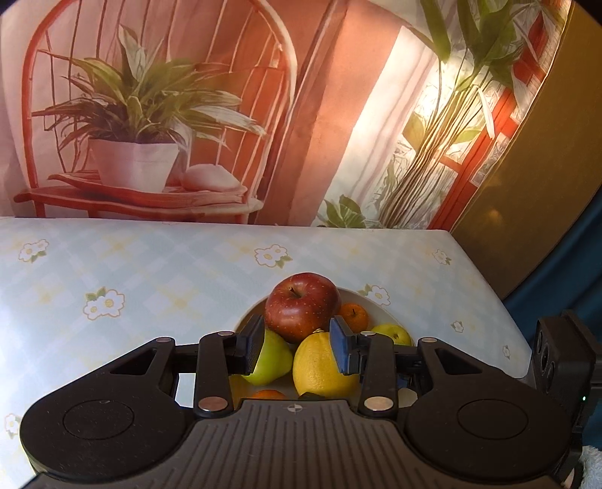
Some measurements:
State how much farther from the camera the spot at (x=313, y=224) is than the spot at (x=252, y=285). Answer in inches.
9.7 in farther.
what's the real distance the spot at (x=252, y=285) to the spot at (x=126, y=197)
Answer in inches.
My estimate is 10.3 in.
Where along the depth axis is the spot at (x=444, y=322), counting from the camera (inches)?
Estimated at 13.4 in.
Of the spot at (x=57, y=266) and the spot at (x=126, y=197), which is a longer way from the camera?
The spot at (x=126, y=197) is further.
